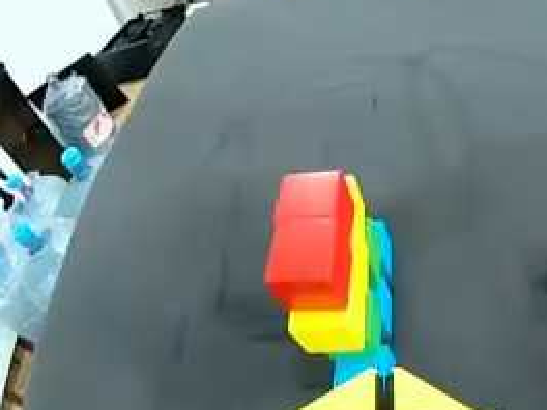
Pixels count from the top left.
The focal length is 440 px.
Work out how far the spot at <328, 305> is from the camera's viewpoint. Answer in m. 0.191 meters from the camera.
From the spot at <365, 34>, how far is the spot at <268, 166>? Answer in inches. Close to 9.1 inches.
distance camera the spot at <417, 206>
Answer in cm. Looks like 32.1 centimeters.
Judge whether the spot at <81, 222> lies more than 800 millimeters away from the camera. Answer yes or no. No
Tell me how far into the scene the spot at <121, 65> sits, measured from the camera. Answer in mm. About 2404 millimeters.
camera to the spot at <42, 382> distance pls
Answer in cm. Around 35.2 centimeters.
